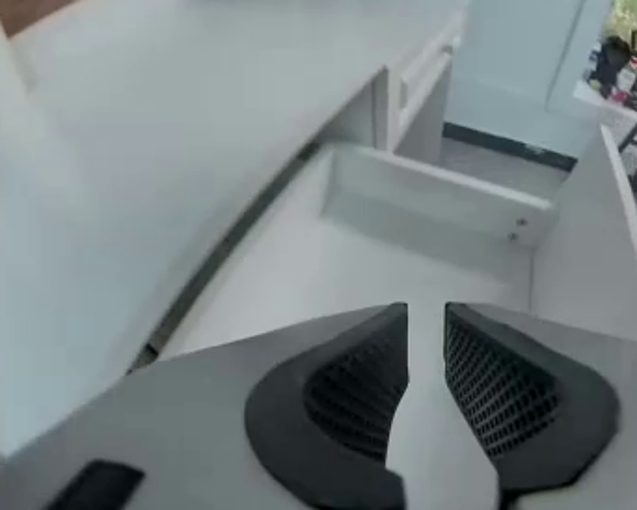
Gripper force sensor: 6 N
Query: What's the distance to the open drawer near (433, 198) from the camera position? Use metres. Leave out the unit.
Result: 0.314
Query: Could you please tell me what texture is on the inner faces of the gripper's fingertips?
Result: A raised grid pattern
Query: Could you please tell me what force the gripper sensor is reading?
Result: 6 N
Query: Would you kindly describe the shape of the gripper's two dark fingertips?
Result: Each one has a flat inner edge and a rounded, angled outer side.
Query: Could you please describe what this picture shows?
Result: A gripper with two dark fingertips is held above an open, empty-looking white drawer beside a white surface.
